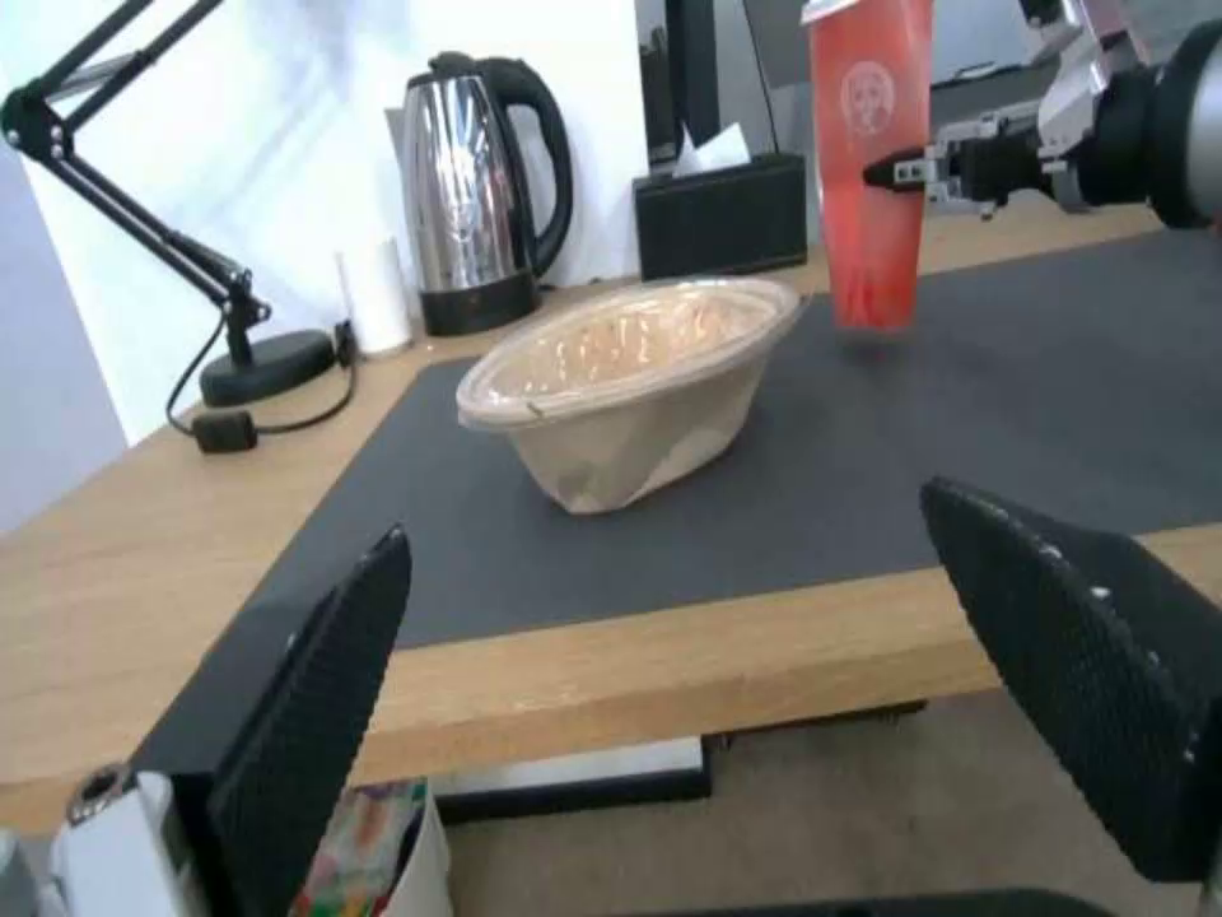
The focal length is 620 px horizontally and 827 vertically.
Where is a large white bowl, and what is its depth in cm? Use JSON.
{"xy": [618, 392], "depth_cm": 28.3}
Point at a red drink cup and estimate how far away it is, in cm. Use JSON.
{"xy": [872, 46], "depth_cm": 38.3}
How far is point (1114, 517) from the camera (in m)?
0.27
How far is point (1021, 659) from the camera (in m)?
0.10
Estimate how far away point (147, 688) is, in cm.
29.1
